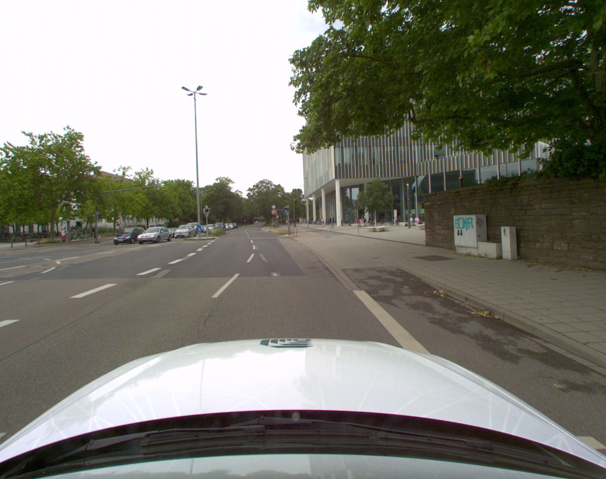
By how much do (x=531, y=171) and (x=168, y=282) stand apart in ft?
33.9

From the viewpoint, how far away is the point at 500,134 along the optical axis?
15.8 m

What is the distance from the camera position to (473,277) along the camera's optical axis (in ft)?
24.3

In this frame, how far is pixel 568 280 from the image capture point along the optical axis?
21.8ft

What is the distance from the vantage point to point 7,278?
29.1ft

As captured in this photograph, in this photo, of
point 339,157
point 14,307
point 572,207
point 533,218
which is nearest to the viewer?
point 14,307

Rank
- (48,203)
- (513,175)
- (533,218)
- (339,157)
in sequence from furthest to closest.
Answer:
(339,157) > (48,203) > (513,175) > (533,218)

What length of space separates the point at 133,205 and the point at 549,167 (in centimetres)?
4907

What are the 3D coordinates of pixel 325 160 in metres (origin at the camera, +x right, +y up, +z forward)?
(4.07, 15.07, 59.88)

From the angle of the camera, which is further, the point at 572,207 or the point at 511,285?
the point at 572,207

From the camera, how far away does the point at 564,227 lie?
8202mm

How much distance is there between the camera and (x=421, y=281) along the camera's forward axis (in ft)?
25.5

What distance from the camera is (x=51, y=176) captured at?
28710 millimetres

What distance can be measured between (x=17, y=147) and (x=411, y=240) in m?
37.7

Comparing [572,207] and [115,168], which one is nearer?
[572,207]

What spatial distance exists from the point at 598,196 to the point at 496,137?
8702mm

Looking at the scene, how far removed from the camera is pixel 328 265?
35.2 ft

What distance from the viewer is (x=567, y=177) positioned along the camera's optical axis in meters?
8.00

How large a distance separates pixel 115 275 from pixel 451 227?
12.0 meters

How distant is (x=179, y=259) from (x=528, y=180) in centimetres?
1251

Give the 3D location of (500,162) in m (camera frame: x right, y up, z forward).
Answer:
(27.42, 10.70, 45.30)

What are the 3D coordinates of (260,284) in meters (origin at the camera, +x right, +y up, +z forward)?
(-1.03, -1.06, 7.42)

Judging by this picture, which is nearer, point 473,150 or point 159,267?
point 159,267
